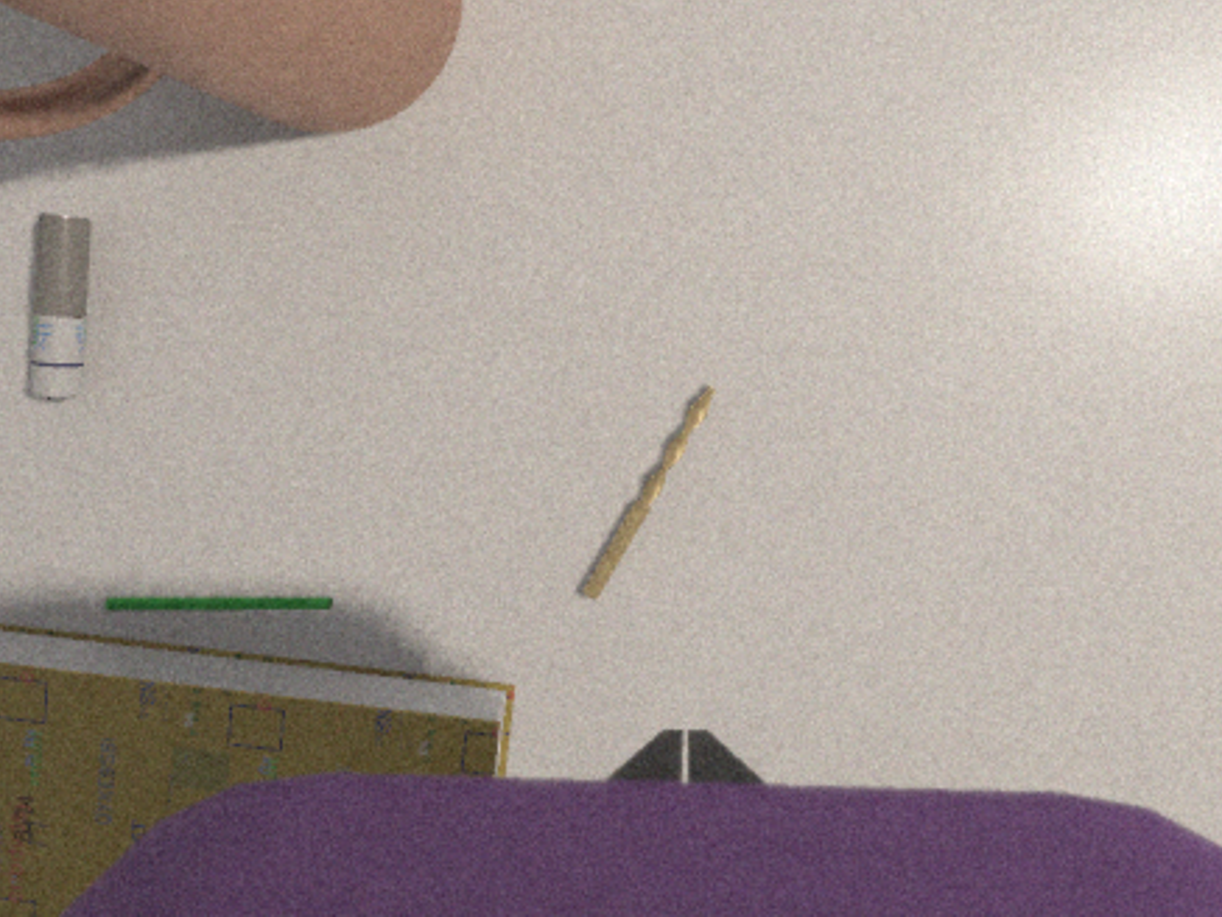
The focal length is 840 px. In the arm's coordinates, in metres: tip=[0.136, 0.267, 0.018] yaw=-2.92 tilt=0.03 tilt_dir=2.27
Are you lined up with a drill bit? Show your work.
Drill bit: pixel (647, 499)
Going straight down, the gripper lands at: (681, 574)
Gap right in the image: about -0.009 m
Gap up in the image: about 0.020 m
Image right, in the arm's axes = (cos(yaw), sin(yaw)) = (cos(-2.92), sin(-2.92)) = (-0.976, -0.220)
Image up, in the arm's axes = (-sin(yaw), cos(yaw)) = (0.220, -0.976)
Move = gap right * image right + gap up * image up = -0.009 * (-0.976, -0.220) + 0.020 * (0.220, -0.976) = (0.013, -0.018) m
Goal = tip + move = (0.136, 0.267) + (0.013, -0.018) = (0.149, 0.249) m
Distance to move = sqrt(0.013^2 + (-0.018)^2) = 0.022 m
Lined up (within 0.02 m)? 0.022 >= 0.02, so no
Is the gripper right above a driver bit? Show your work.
Driver bit: pixel (216, 602)
Going straight down, the gripper lands at: (681, 574)
Gap right in the image: about -0.119 m
Gap up in the image: about -0.009 m
Image right, in the arm's axes = (cos(yaw), sin(yaw)) = (cos(-2.92), sin(-2.92)) = (-0.976, -0.220)
Image up, in the arm's axes = (-sin(yaw), cos(yaw)) = (0.220, -0.976)
Move = gap right * image right + gap up * image up = -0.119 * (-0.976, -0.220) + (-0.009) * (0.220, -0.976) = (0.114, 0.035) m
Goal = tip + move = (0.136, 0.267) + (0.114, 0.035) = (0.250, 0.302) m
Distance to move = sqrt(0.114^2 + 0.035^2) = 0.119 m
Lined up (within 0.02 m)? 0.119 >= 0.02, so no
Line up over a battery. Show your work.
Battery: pixel (60, 306)
Going straight down, the gripper lands at: (681, 574)
Gap right in the image: about -0.150 m
Gap up in the image: about 0.067 m
Image right, in the arm's axes = (cos(yaw), sin(yaw)) = (cos(-2.92), sin(-2.92)) = (-0.976, -0.220)
Image up, in the arm's axes = (-sin(yaw), cos(yaw)) = (0.220, -0.976)
Move = gap right * image right + gap up * image up = -0.150 * (-0.976, -0.220) + 0.067 * (0.220, -0.976) = (0.161, -0.032) m
Goal = tip + move = (0.136, 0.267) + (0.161, -0.032) = (0.297, 0.235) m
Distance to move = sqrt(0.161^2 + (-0.032)^2) = 0.164 m
Lined up before the move (within 0.02 m)? 0.164 >= 0.02, so no
